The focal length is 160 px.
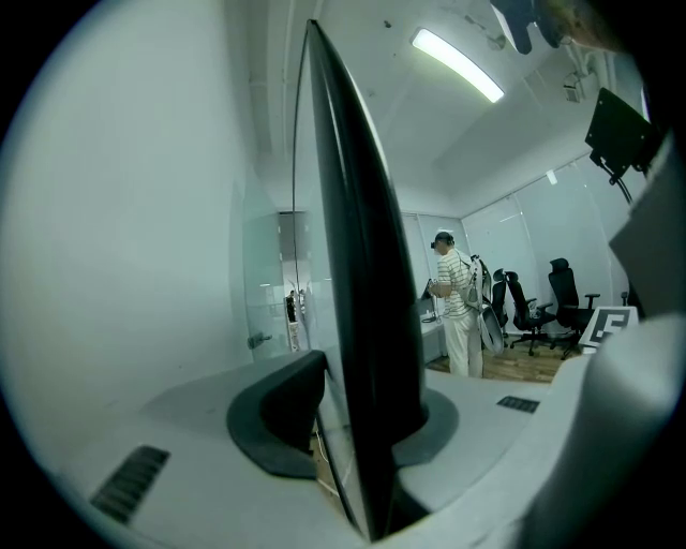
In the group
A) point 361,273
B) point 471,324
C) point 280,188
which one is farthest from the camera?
point 280,188

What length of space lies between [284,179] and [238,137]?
3.846ft

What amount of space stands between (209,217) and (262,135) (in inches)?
67.95

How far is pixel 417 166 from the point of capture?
2657mm

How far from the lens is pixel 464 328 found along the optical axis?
1.240 m

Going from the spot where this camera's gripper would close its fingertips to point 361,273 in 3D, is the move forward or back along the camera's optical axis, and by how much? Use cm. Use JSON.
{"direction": "back", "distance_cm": 5.6}

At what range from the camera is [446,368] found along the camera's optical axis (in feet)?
5.746

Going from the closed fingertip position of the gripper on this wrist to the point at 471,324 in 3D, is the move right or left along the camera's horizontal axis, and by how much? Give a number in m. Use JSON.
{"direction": "right", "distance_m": 1.169}

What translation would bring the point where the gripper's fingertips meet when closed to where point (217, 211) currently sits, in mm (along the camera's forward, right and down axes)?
(585, -672, -366)

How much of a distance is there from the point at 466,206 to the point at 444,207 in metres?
0.453

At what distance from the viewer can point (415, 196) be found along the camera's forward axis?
2536 mm

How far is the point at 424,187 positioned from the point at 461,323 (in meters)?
2.525

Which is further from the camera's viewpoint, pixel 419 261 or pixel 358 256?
pixel 419 261

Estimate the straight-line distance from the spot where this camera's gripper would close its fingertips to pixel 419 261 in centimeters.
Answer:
250.4

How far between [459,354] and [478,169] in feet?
10.018

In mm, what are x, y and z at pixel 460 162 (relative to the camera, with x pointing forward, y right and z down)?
(2381, 2252, -2111)

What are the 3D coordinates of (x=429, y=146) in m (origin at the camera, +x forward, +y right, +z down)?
(2.206, 1.481, -2.173)

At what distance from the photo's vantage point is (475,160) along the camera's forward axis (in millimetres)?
2102

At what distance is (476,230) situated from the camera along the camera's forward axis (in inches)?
97.78

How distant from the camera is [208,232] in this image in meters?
0.622

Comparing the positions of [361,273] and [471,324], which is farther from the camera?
[471,324]

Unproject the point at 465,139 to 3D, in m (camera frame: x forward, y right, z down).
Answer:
(2.052, 2.236, -2.418)

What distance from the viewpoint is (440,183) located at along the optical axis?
2.800m

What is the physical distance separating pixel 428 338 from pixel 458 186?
2.892m

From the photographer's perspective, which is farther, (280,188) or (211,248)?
(280,188)

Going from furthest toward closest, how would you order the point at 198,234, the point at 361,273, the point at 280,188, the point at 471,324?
1. the point at 280,188
2. the point at 471,324
3. the point at 198,234
4. the point at 361,273

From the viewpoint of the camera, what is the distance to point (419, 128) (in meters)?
1.872
